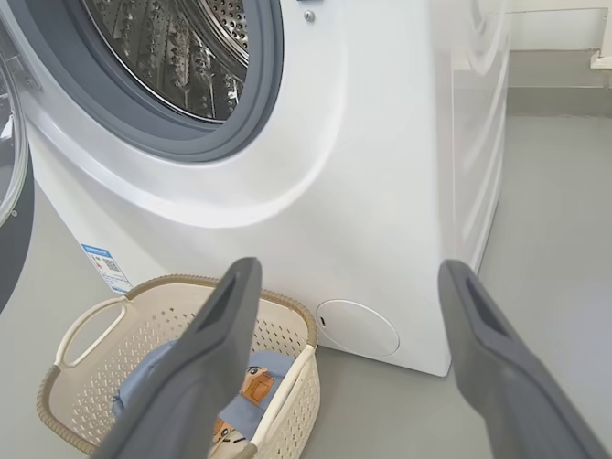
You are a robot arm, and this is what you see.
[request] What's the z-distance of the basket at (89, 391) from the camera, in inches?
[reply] I'd say 22.5 inches.
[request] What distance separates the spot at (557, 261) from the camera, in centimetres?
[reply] I'd estimate 68.7 centimetres.
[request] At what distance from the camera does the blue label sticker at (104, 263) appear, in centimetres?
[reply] Roughly 76.2 centimetres from the viewpoint.
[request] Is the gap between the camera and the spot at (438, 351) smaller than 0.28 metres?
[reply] no
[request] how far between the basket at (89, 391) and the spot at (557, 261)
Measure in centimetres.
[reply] It comes to 69.4 centimetres.
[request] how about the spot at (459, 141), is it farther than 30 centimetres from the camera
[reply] yes
